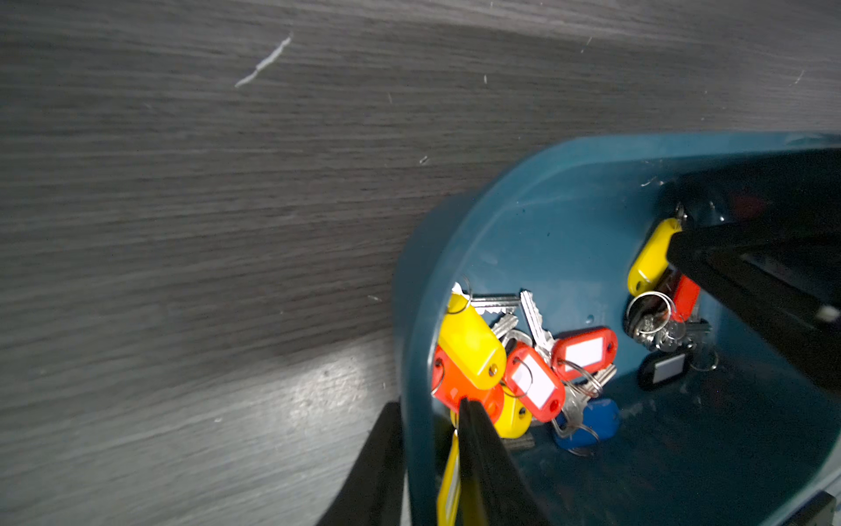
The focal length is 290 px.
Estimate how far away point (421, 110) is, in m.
0.115
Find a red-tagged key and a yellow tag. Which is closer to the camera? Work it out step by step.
Red-tagged key: at (532, 382), depth: about 13.2 cm
Yellow tag: at (649, 265), depth: about 15.9 cm
Depths: 13.2 < 15.9
Closer to the camera: red-tagged key
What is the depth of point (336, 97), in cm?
10.4
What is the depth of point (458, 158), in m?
0.124
